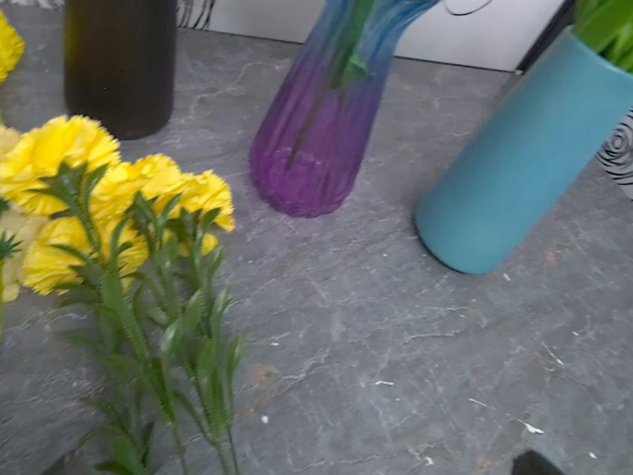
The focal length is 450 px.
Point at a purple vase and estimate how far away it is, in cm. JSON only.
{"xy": [318, 122], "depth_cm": 36.8}
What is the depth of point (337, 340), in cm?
36.3
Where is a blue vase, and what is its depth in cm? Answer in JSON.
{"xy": [544, 134], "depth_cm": 35.0}
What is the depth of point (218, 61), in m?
0.551
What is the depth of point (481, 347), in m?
0.407
